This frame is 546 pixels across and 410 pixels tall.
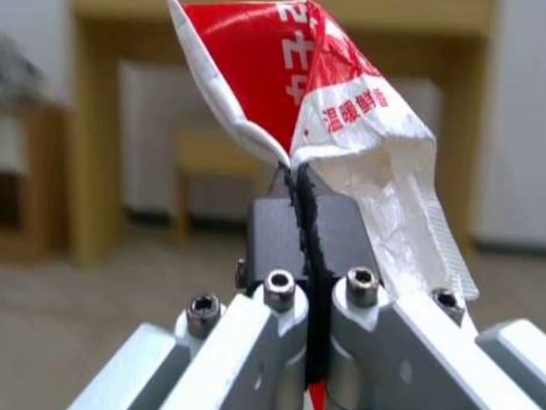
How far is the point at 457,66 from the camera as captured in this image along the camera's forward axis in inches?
52.43

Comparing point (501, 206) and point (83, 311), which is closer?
point (83, 311)

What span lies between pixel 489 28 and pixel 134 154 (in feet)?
4.765

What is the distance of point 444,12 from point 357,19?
0.876 ft

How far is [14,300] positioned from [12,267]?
21.5 centimetres

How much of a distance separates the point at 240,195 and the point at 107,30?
754 mm

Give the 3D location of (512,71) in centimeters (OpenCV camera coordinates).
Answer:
(100.4, -42.1, 160.8)

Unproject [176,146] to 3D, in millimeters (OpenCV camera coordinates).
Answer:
(-380, -173, 1482)

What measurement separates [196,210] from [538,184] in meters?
1.517

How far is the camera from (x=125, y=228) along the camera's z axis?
66.78 inches

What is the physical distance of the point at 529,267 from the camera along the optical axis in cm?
163.7

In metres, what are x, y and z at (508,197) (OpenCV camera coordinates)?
(1.038, -0.026, 1.705)

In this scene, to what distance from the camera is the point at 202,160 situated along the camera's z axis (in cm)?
149.4

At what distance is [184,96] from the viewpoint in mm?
1707

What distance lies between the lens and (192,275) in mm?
1367

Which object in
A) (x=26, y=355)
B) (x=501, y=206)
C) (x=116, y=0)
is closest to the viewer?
(x=26, y=355)

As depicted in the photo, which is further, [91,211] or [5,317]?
[91,211]

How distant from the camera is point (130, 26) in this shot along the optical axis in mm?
1528

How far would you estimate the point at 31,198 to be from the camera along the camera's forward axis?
52.07 inches

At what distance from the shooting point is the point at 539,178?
1.682 m

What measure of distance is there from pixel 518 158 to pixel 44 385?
1.840 meters

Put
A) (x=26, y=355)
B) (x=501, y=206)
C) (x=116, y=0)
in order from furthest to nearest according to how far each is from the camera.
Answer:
1. (x=501, y=206)
2. (x=116, y=0)
3. (x=26, y=355)

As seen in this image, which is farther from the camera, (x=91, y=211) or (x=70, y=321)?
(x=91, y=211)
